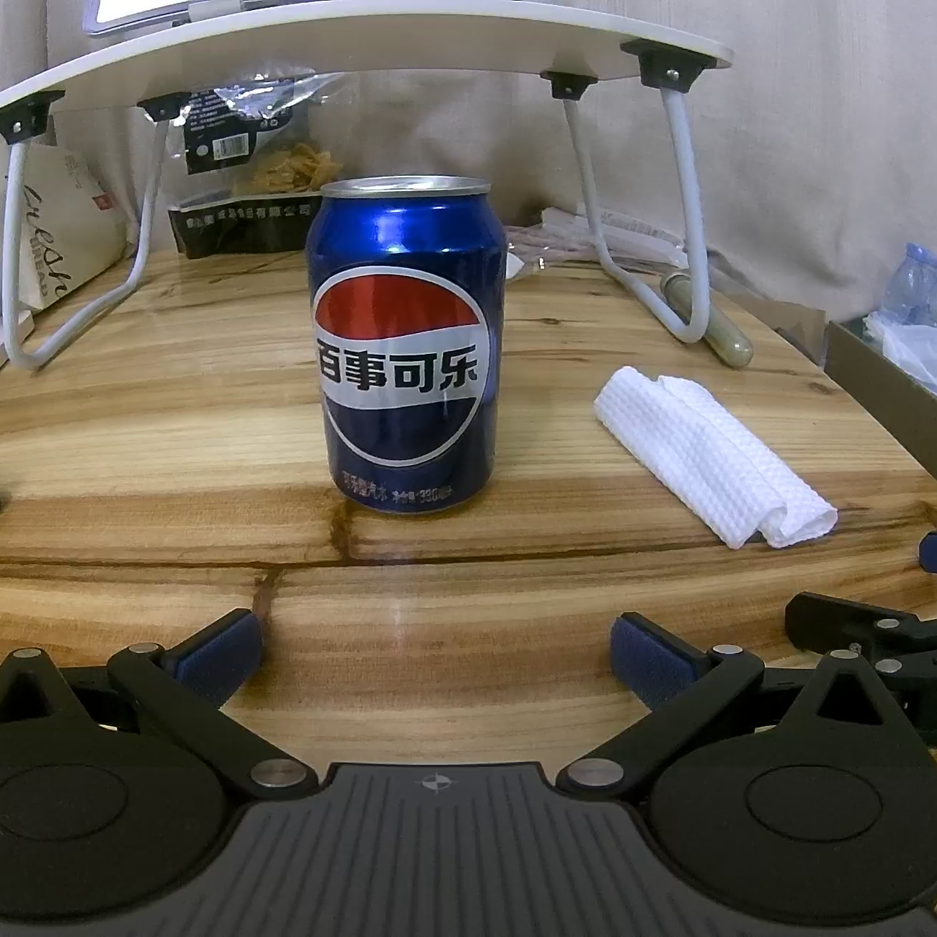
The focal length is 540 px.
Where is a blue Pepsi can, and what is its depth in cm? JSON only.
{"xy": [406, 346], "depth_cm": 15.2}
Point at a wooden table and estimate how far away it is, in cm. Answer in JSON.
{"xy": [147, 432], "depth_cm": 24.6}
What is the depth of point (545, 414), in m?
0.259
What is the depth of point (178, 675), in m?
0.094
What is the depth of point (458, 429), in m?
0.174
